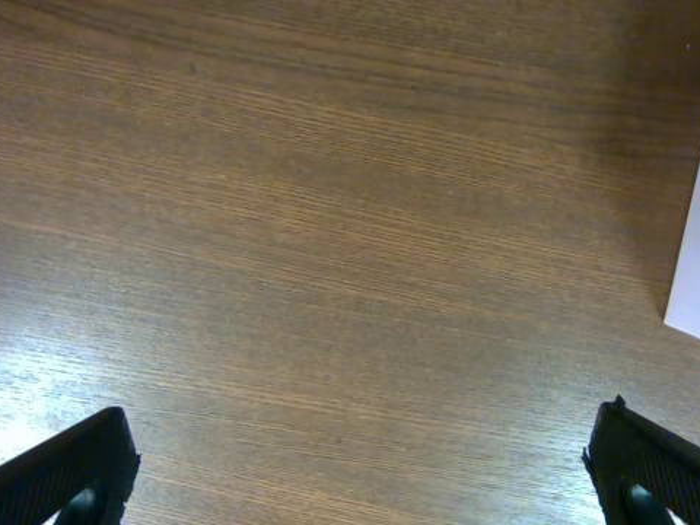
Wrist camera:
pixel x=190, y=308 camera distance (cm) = 27
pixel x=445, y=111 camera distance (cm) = 25
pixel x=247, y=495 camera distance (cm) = 28
